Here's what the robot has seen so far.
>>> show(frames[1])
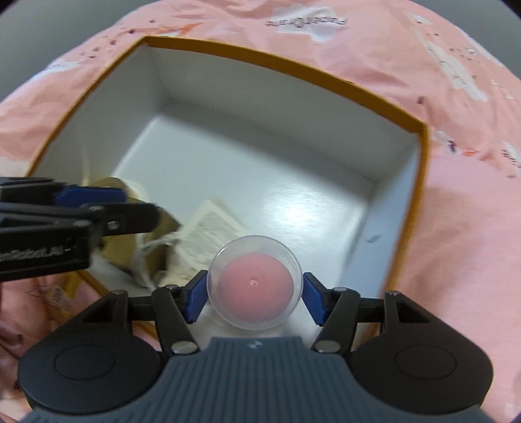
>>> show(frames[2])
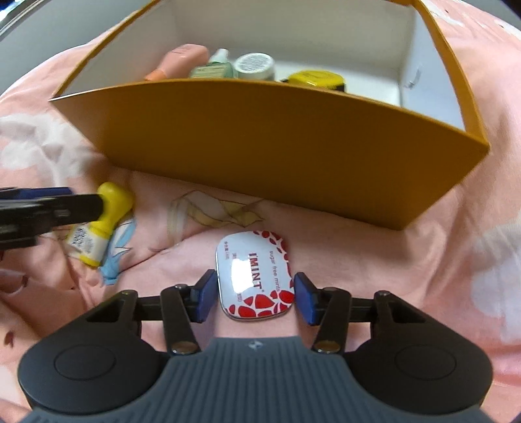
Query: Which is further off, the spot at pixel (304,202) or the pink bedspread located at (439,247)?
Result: The spot at pixel (304,202)
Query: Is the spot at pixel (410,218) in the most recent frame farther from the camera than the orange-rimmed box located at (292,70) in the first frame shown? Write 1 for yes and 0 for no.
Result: 0
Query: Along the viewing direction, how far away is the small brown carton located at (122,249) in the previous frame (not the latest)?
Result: Roughly 0.179 meters
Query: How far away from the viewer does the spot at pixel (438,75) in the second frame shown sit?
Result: Roughly 0.108 meters
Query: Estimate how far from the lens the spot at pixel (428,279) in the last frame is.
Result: Roughly 0.136 meters
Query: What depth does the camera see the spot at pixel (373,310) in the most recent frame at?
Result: Roughly 0.078 meters
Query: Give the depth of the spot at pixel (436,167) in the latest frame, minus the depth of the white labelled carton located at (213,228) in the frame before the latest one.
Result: -0.122 meters
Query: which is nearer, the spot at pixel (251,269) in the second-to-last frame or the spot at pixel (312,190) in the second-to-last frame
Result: The spot at pixel (251,269) in the second-to-last frame
